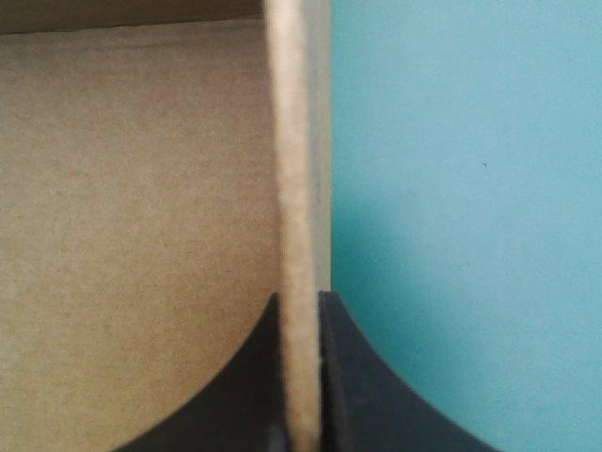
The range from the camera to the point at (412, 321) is 29 cm.
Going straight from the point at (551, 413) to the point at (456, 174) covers 15 cm.
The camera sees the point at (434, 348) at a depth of 29 cm.
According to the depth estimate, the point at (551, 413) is 27 cm from the camera.
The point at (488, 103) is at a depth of 31 cm.
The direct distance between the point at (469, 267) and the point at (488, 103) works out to 11 cm.
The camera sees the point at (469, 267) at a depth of 29 cm.
